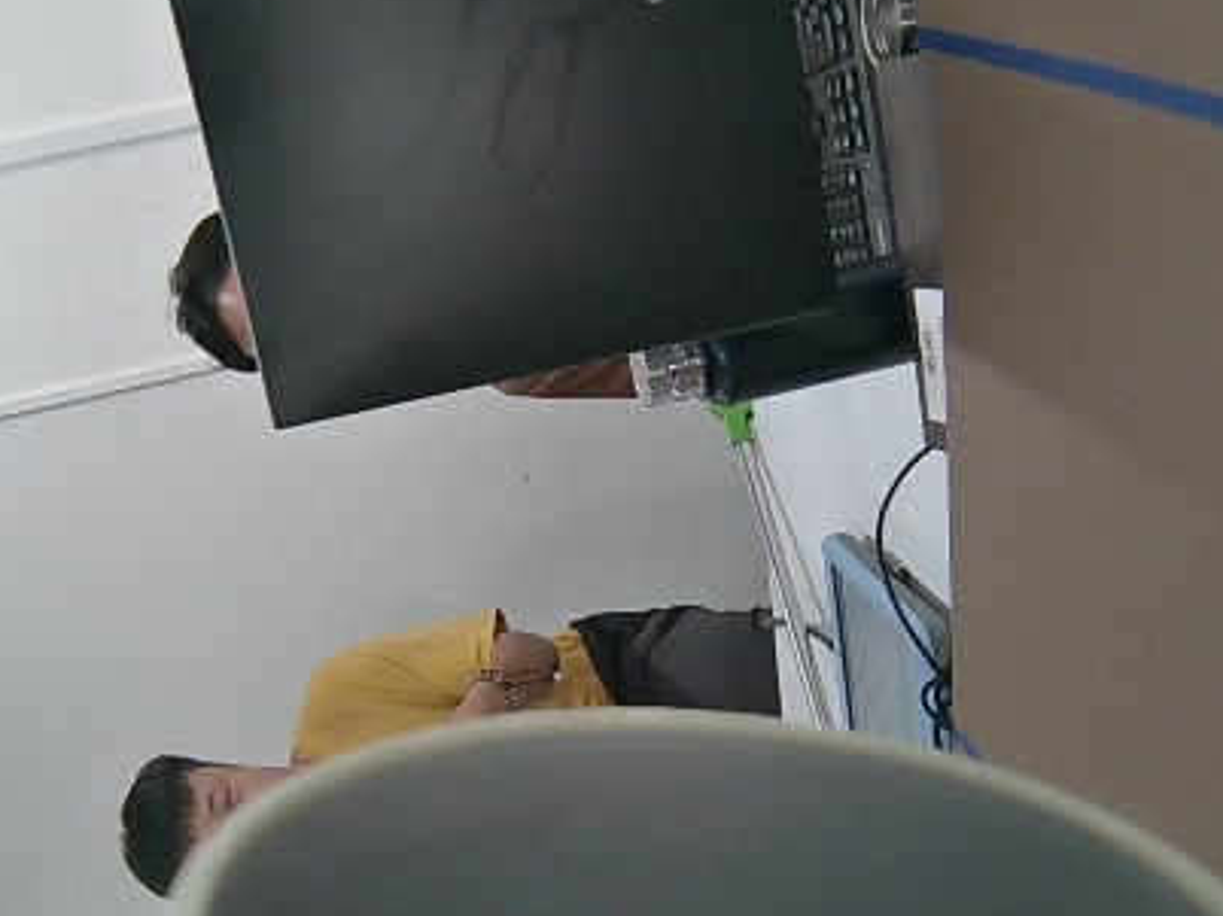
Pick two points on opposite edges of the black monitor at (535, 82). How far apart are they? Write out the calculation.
Physical size ≈ 31.6 cm
Opposite edges: (207, 154), (793, 27)
Apparent size = √((793 - 207)² + (154 - 27)²) = 600 px
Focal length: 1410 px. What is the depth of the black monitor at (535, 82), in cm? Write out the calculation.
Distance from the camera = focal length × physical size / apparent size = 1410 × 31.6 / 600 = 74.3 cm
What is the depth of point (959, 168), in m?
0.667
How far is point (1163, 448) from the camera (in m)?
0.553
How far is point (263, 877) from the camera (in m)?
0.123
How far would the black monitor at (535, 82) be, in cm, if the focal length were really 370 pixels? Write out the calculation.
Distance from the camera = focal length × physical size / apparent size = 370 × 31.6 / 600 = 19.5 cm
